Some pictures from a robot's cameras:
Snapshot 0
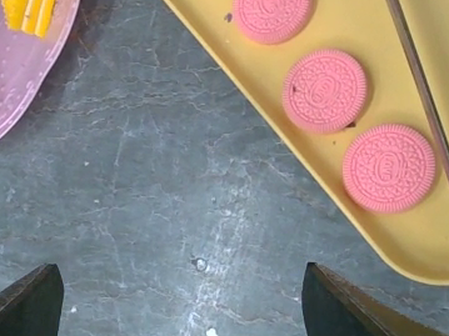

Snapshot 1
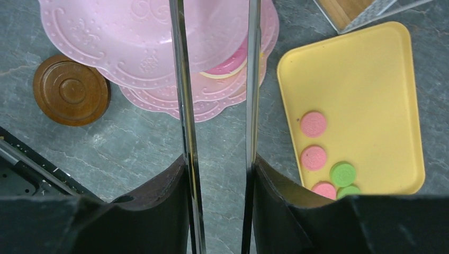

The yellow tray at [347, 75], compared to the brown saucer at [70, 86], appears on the right side in the image.
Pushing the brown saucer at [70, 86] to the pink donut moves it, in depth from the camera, closer
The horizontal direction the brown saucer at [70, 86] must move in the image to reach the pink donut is right.
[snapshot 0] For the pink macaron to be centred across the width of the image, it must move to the left.
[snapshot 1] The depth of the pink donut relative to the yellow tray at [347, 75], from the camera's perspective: closer.
